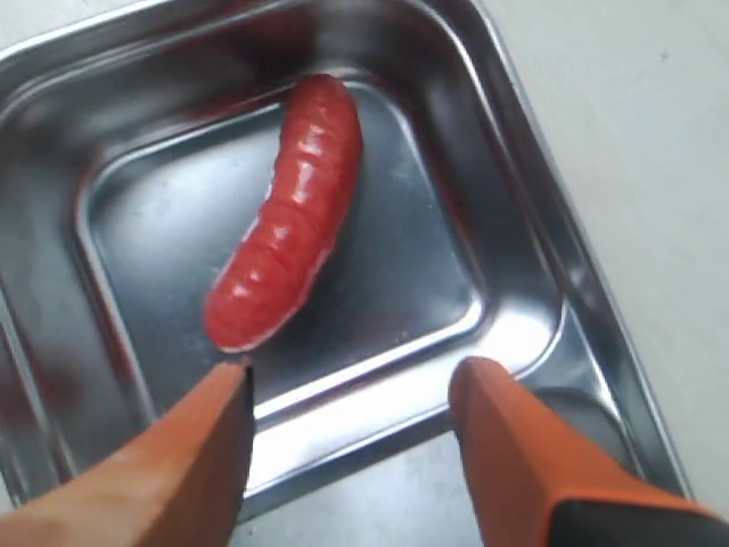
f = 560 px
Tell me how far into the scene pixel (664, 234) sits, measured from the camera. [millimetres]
209 millimetres
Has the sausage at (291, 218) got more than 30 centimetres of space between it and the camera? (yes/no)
no
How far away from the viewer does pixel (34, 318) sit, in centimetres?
15.8 centimetres
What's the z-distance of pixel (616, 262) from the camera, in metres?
0.207 metres
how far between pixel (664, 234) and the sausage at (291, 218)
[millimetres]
139 millimetres
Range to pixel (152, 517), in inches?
2.5 inches
